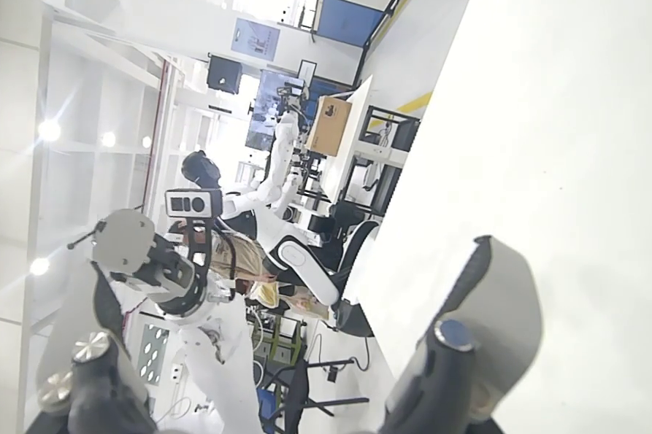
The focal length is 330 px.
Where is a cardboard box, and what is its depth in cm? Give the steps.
Pixel: (332, 115)
Endpoints: (322, 154), (336, 98)
Size in the image = √((336 − 322)² + (154 − 98)²) = 58 px
Actual size ≈ 30.3 cm
Distance from the camera = focal length × actual size / size in the image = 330 × 30.3 / 58 = 172.4 cm
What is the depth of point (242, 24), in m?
4.160
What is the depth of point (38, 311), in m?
4.068
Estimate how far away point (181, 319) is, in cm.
39.2
